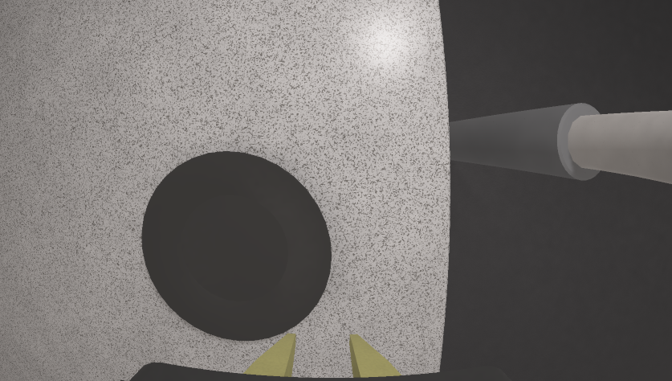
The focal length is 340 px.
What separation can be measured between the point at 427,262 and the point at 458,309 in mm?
899

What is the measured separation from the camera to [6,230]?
0.328 m

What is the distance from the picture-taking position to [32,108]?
0.309 m

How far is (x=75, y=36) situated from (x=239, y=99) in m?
0.244

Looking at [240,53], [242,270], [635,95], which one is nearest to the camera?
[240,53]

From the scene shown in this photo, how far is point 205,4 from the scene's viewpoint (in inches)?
11.99

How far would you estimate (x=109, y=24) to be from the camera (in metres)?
0.301

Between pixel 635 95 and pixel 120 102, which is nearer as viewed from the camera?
pixel 120 102

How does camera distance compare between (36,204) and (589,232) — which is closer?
(36,204)

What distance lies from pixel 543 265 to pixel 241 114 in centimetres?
122.5

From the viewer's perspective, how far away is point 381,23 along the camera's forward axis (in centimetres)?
31.4

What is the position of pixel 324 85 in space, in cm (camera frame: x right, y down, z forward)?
(-1.1, -10.2, 32.1)

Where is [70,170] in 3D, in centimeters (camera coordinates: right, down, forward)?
(-31.8, -2.4, 32.2)

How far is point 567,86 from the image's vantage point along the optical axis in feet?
3.324

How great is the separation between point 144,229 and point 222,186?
101 mm

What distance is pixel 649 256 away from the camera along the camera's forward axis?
3.695 feet

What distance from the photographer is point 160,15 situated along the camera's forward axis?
304mm

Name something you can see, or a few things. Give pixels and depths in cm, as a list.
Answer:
- plate [236,246]: 33.5 cm
